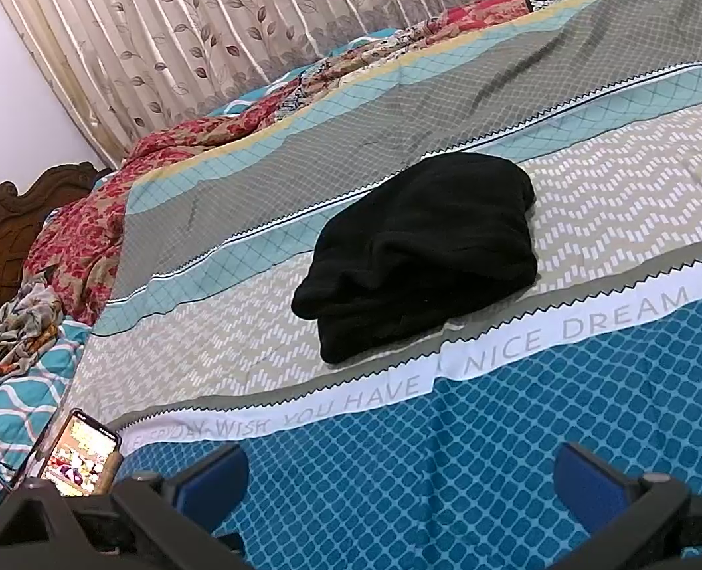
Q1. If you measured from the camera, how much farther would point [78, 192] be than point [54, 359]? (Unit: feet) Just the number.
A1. 2.0

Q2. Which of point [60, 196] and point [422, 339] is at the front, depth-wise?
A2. point [422, 339]

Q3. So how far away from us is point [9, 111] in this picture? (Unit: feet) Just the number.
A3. 4.6

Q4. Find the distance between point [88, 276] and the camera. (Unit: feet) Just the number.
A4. 3.4

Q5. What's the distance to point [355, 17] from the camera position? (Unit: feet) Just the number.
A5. 4.4

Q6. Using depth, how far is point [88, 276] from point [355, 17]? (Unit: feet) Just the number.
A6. 3.4

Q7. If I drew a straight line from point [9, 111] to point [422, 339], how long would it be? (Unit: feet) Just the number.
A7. 5.7

